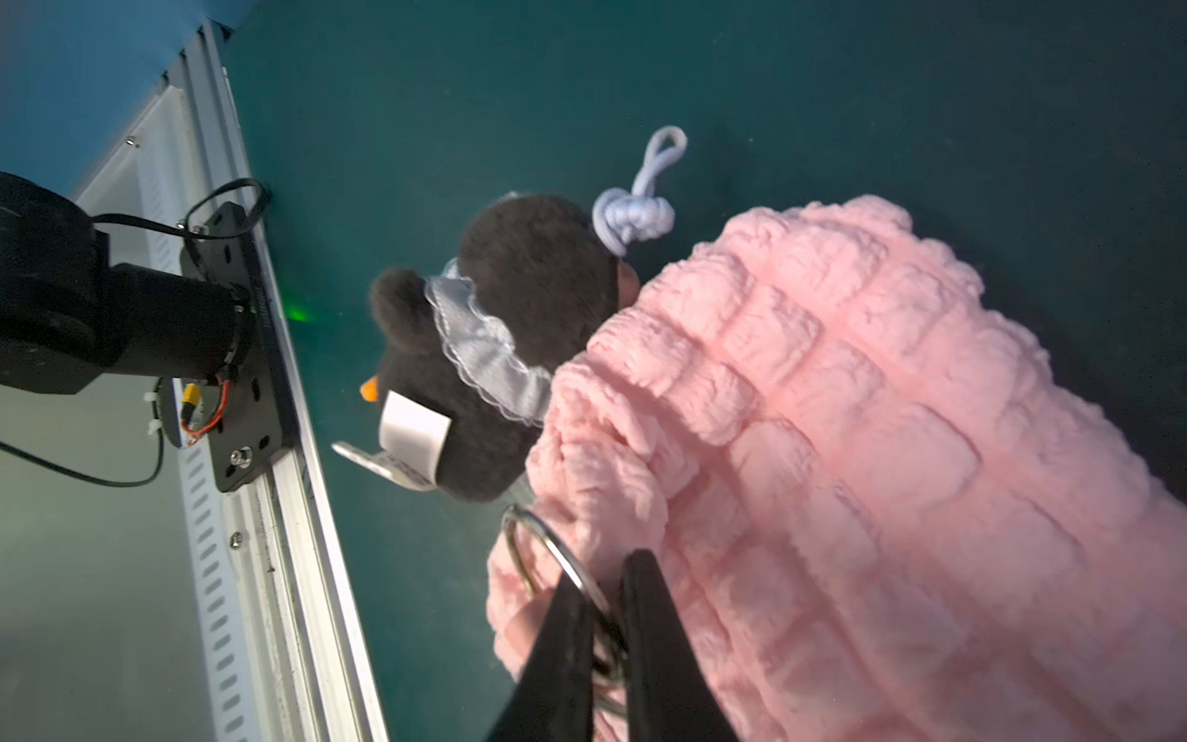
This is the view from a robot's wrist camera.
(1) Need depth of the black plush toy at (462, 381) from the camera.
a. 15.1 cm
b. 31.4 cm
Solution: a
